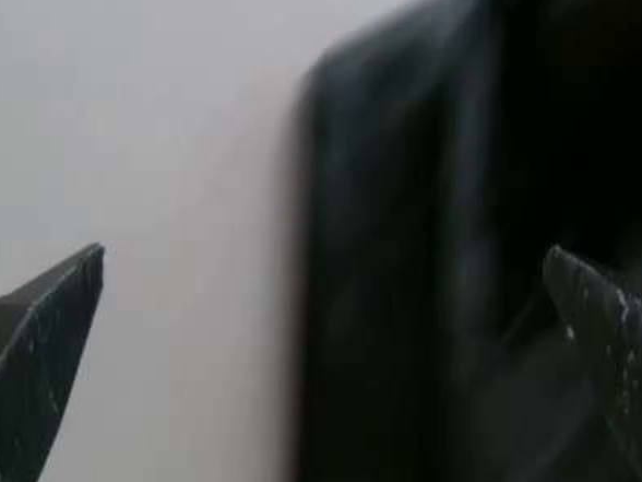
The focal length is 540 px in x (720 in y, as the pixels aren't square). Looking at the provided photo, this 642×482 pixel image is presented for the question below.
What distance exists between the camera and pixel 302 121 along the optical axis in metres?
0.399

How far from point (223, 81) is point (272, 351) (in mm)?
155

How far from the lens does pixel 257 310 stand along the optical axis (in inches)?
15.35

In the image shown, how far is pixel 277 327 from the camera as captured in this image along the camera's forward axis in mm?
391

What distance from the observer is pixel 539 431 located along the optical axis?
1.180 feet

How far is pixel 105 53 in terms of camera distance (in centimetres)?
38.0

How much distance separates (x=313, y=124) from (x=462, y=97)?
4.23 inches

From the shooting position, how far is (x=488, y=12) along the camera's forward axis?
395 mm

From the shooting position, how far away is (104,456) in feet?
1.216

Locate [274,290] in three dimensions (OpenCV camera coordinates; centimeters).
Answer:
(-3.5, 2.7, 39.2)

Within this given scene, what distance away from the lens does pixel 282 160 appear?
0.396 metres

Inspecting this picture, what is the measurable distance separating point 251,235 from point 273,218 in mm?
19

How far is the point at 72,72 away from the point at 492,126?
0.306 metres

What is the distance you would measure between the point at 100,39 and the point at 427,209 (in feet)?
0.838

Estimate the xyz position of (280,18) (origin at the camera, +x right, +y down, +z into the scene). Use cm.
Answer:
(-3.2, -12.6, 40.0)

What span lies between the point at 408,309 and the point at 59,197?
258mm

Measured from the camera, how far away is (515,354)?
37.1cm

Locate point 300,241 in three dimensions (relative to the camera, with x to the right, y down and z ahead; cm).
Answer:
(-1.6, 0.0, 39.5)
